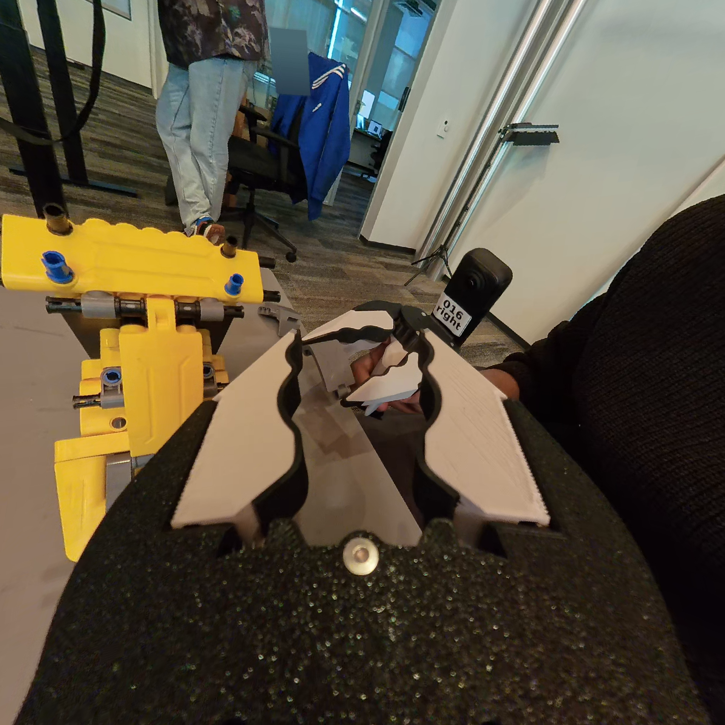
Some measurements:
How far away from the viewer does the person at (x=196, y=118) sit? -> about 1.303 m
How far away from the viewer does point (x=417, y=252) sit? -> about 3.047 m
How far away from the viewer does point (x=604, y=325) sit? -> about 0.289 m
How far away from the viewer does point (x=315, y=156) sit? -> about 1.668 m
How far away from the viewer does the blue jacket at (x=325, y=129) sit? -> about 1.631 m
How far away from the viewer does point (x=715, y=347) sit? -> about 0.212 m
